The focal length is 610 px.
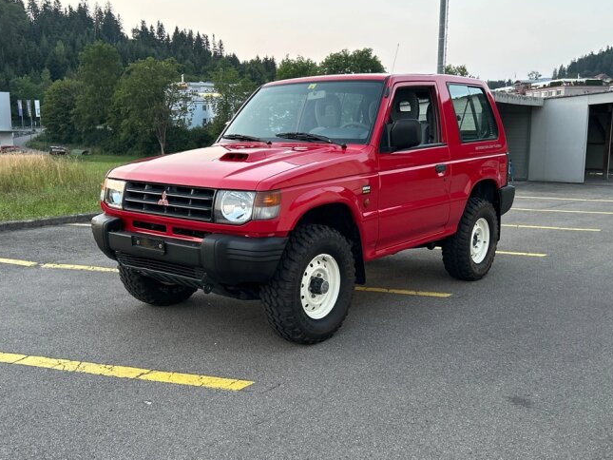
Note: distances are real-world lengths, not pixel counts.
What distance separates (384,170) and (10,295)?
12.5ft

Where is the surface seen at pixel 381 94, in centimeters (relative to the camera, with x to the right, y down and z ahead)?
(65, -117, 529)

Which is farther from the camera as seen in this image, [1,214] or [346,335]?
[1,214]

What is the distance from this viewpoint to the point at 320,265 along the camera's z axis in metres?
4.64

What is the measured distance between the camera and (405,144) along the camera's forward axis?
4.96 metres

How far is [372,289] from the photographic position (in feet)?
21.0

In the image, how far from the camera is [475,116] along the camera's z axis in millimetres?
6553

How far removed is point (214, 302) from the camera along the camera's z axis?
5.78 meters

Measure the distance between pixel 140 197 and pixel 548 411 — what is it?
3149 mm

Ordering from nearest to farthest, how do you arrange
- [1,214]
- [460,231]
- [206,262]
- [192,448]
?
[192,448] → [206,262] → [460,231] → [1,214]

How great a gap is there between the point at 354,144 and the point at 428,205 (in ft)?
3.60

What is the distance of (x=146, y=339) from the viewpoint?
15.5ft

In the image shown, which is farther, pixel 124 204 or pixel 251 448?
pixel 124 204

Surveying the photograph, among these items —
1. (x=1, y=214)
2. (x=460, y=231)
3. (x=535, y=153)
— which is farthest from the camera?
(x=535, y=153)

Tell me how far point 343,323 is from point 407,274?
2.14 meters

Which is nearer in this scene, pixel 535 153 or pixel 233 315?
pixel 233 315

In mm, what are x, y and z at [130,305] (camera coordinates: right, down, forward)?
(-1638, 704, 5634)

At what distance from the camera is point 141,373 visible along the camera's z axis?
13.3 ft

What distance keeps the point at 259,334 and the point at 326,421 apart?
158cm

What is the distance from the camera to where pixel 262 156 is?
4.64 metres

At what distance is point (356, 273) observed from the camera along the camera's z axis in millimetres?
5148

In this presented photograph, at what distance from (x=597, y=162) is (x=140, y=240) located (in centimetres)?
3026

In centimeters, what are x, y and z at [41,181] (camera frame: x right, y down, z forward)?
(-620, -114, 1413)
